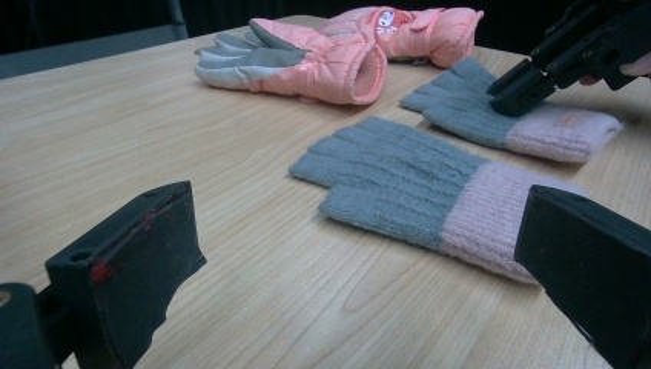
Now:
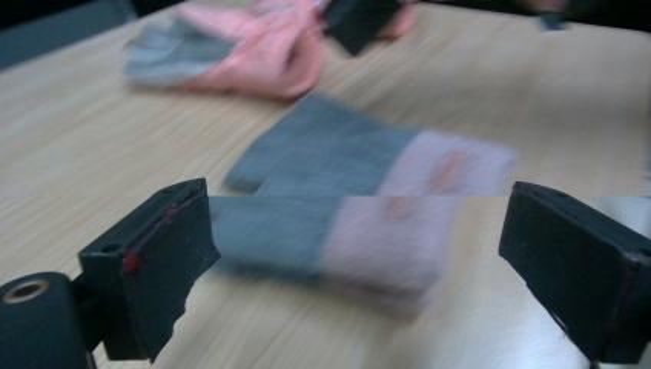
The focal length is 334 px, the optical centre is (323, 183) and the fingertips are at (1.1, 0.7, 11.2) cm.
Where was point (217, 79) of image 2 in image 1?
[284, 83]
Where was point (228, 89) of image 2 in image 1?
[292, 95]
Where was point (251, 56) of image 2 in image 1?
[319, 65]
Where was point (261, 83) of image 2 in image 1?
[329, 89]
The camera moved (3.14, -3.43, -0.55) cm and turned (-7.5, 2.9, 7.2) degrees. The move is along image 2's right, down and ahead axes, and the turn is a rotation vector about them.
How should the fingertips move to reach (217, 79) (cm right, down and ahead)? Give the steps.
Same point in image 1: (284, 83)
Lens distortion: small
Without the rotation = (284, 83) rotated by (7.5, -2.9, -7.2) degrees = (249, 39)
Disparity in y = 39 - 79 = -40 px
Pixels from centre = 39 - 183 = -144 px
Depth = (focal length · move down - pixels from centre · move ahead) / disparity = (334 · (-3.43) - (-144) · (-0.55)) / (-40) = (-1145.62 - 79.2) / (-40) = -1224.82 / (-40) = 30.6 cm
Right of the camera ≈ -9.8 cm
Down from the camera ≈ -9.6 cm
Offset = (right, down, depth) - fingertips = (-9.8, -9.6, 30.6) - (1.1, 0.7, 11.2) = (-10.9, -10.3, 19.4) cm
Between the fingers? no
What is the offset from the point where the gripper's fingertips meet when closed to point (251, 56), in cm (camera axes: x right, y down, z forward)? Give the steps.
Same point in image 1: (319, 65)
Lens distortion: small
Without the rotation = (319, 65) rotated by (7.5, -2.9, -7.2) degrees = (283, 15)
Disparity in y = 15 - 56 = -41 px
Pixels from centre = 15 - 183 = -168 px
Depth = (focal length · move down - pixels from centre · move ahead) / disparity = (334 · (-3.43) - (-168) · (-0.55)) / (-41) = (-1145.62 - 92.4) / (-41) = -1238.02 / (-41) = 30.2 cm
Right of the camera = (x - centre x) · depth / focal length = (251 - 323) · 30.2 / 334 = -6.5 cm
Down from the camera = (y - centre y) · depth / focal length = (56 - 183) · 30.2 / 334 = -11.5 cm
Offset = (right, down, depth) - fingertips = (-6.5, -11.5, 30.2) - (1.1, 0.7, 11.2) = (-7.6, -12.2, 19.0) cm
Between the fingers? no
